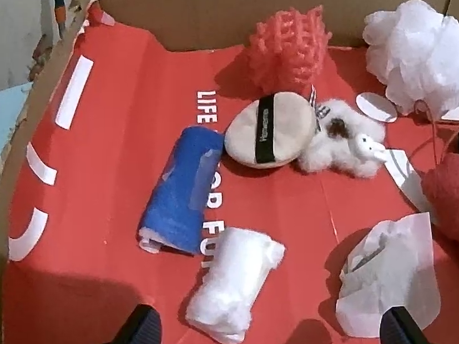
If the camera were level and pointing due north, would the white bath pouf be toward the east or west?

east

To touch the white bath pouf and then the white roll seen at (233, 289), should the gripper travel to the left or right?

left

